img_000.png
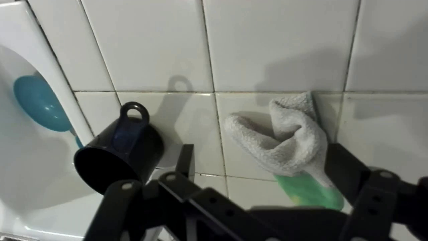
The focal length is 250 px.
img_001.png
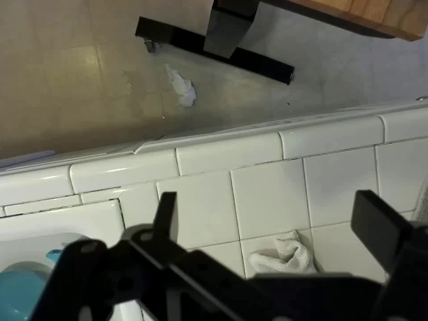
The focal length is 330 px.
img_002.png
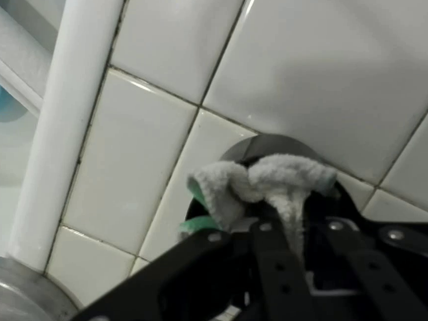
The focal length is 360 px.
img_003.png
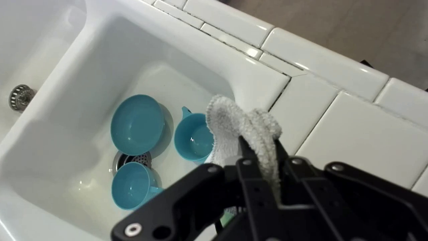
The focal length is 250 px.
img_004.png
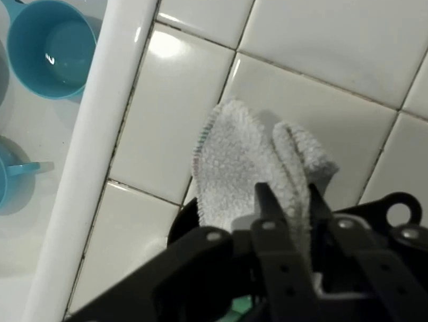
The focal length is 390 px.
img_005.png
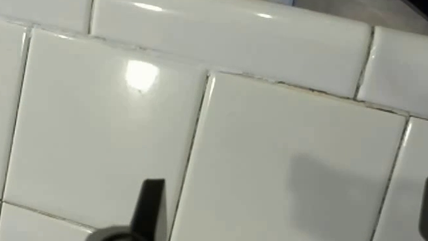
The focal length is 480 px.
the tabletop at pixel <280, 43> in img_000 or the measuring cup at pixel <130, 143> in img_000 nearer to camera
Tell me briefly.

The closer one is the tabletop.

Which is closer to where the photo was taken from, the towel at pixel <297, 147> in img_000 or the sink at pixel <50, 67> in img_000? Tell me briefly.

The towel, by the look of it.

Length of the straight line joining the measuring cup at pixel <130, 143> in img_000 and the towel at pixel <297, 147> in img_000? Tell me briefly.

Roughly 164 mm in a straight line.

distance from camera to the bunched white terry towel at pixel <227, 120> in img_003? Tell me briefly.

Roughly 177 mm.

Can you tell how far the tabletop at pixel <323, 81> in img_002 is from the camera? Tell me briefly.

194 mm or so.

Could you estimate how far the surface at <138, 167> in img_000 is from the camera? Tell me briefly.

It's roughly 253 mm from the lens.

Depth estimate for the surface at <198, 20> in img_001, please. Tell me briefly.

1434 mm, roughly.

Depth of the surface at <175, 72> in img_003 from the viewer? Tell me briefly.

That's 605 mm.

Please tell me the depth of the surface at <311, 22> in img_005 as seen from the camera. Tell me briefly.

The camera is 261 mm from the surface at <311, 22> in img_005.

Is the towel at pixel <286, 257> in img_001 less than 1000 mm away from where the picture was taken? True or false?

True

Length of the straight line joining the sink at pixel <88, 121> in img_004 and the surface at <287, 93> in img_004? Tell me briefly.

138 mm

